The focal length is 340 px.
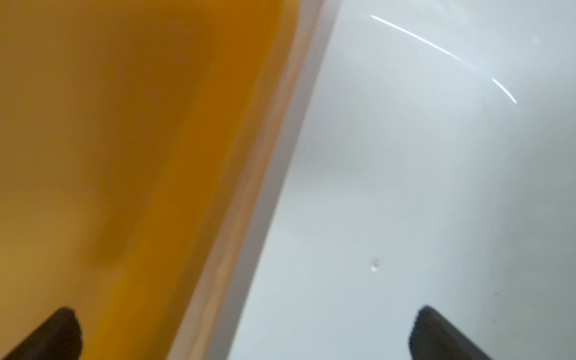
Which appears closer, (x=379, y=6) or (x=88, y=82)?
(x=88, y=82)

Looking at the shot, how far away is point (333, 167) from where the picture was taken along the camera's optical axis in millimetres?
170

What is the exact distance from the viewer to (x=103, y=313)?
0.14m

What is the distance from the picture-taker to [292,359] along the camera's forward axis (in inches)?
6.62

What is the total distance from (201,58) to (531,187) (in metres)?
0.18

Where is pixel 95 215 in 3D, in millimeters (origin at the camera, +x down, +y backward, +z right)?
(13, -135, -79)

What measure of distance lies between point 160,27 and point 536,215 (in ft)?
0.70

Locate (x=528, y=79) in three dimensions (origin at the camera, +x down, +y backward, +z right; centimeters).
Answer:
(-5.0, -19.0, 12.2)

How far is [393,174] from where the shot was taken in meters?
0.18

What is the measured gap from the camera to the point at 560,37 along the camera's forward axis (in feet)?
0.56

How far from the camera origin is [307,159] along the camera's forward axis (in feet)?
0.54

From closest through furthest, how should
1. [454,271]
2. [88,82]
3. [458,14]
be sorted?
[88,82] → [458,14] → [454,271]

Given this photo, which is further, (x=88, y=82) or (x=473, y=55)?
(x=473, y=55)

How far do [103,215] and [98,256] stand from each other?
0.049ft

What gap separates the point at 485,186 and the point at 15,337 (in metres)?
0.22

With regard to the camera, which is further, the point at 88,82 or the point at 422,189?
the point at 422,189

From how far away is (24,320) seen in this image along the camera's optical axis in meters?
0.13

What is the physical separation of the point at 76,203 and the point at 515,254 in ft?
0.71

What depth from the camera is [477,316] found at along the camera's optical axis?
0.649 feet

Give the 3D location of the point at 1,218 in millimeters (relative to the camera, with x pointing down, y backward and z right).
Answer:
(14, -123, -110)

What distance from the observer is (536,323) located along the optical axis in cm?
21.1

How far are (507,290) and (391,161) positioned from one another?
3.53 inches

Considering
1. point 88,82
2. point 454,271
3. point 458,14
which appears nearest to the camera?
point 88,82
